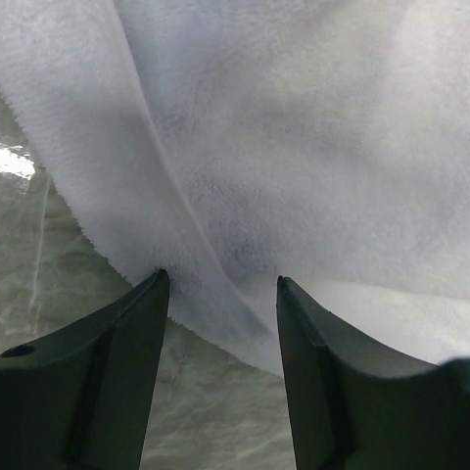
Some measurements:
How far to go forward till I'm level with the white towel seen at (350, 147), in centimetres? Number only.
4.0
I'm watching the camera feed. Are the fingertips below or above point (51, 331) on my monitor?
above
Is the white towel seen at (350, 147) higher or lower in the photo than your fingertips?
higher
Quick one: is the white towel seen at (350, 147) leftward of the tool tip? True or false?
false
